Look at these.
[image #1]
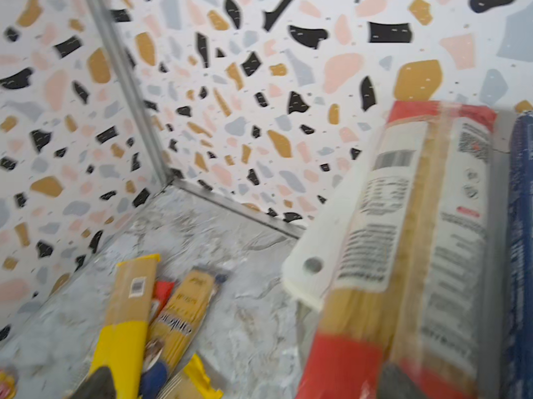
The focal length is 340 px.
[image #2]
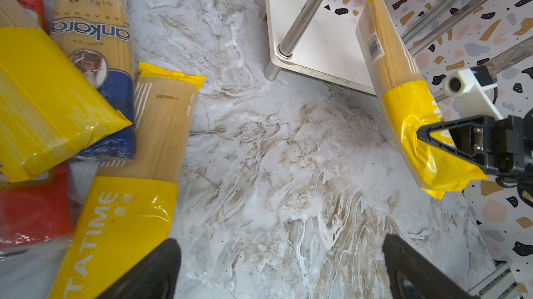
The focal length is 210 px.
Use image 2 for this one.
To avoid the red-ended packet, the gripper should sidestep right.
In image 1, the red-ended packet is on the right.
